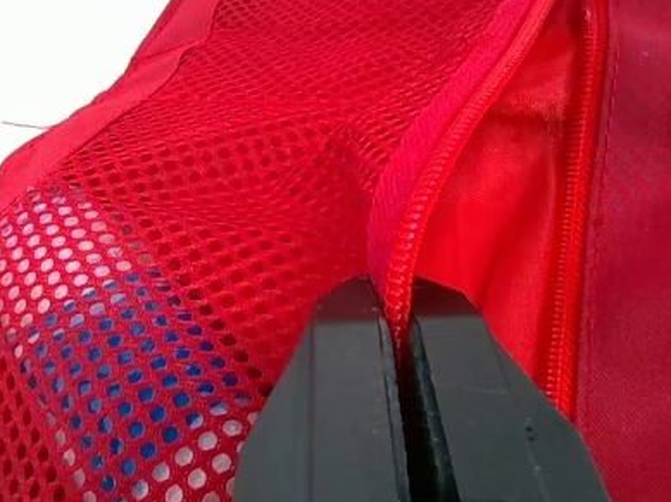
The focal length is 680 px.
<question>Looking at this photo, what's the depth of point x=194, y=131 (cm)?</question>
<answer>~15.3 cm</answer>
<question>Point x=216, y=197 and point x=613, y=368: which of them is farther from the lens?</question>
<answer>point x=216, y=197</answer>
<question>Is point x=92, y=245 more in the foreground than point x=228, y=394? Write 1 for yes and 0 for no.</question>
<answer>0</answer>
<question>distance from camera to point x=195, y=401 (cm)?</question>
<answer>~10.1 cm</answer>
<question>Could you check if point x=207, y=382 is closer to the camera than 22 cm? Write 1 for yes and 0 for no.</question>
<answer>1</answer>
